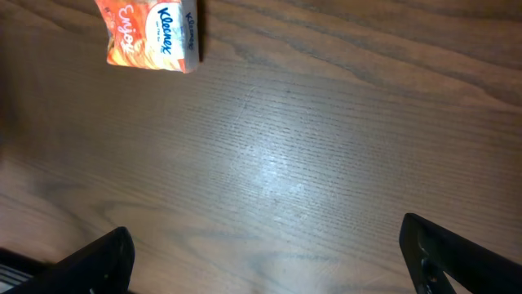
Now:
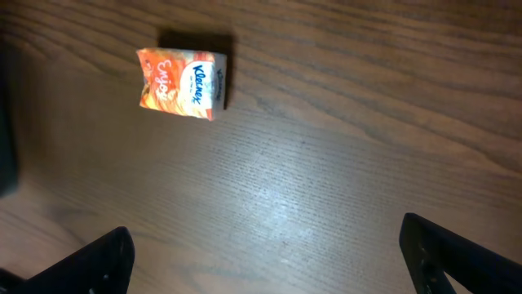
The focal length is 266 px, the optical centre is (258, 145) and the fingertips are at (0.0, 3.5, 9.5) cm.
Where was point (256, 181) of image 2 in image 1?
[242, 138]
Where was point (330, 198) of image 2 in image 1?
[320, 149]
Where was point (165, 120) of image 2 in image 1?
[139, 79]
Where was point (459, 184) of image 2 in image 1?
[455, 124]
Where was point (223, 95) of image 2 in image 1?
[197, 45]
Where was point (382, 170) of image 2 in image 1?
[373, 115]
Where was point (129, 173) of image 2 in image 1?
[110, 141]
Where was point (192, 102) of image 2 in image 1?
[162, 52]
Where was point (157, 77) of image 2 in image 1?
[120, 26]
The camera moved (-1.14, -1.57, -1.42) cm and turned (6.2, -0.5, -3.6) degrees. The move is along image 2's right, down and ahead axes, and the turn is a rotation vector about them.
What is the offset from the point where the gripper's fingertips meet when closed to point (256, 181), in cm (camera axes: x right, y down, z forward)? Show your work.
Same point in image 1: (242, 138)
Lens distortion: small
With the camera's turn undone = (242, 138) rotated by (-6.2, 0.5, 3.6) degrees = (244, 166)
Disparity in y = 166 - 181 = -15 px
Pixels from centre = 166 - 145 = 21 px
Depth = (focal length * move down - pixels from centre * move ahead) / disparity = (266 * (-1.57) - 21 * (-1.42)) / (-15) = (-417.62 - (-29.82)) / (-15) = -387.8 / (-15) = 25.9 cm
Right of the camera = (x - centre x) * depth / focal length = (256 - 258) * 25.9 / 266 = -0.2 cm
Down from the camera = (y - centre y) * depth / focal length = (181 - 145) * 25.9 / 266 = 3.5 cm
From the fingertips = (right, down, depth) - fingertips = (-0.2, 3.5, 25.9) - (0.0, 3.5, 9.5) = (-0.2, 0.0, 16.4) cm
Between the fingers? no
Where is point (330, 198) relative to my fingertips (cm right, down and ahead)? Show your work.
Same point in image 1: (320, 149)
Lens distortion: small
With the camera's turn undone = (320, 149) rotated by (-6.2, 0.5, 3.6) degrees = (322, 182)
Disparity in y = 182 - 198 = -16 px
Pixels from centre = 182 - 145 = 37 px
Depth = (focal length * move down - pixels from centre * move ahead) / disparity = (266 * (-1.57) - 37 * (-1.42)) / (-16) = (-417.62 - (-52.54)) / (-16) = -365.08 / (-16) = 22.8 cm
Right of the camera = (x - centre x) * depth / focal length = (330 - 258) * 22.8 / 266 = 6.2 cm
Down from the camera = (y - centre y) * depth / focal length = (198 - 145) * 22.8 / 266 = 4.5 cm
From the fingertips = (right, down, depth) - fingertips = (6.2, 4.5, 22.8) - (0.0, 3.5, 9.5) = (6.2, 1.0, 13.3) cm
Between the fingers? no
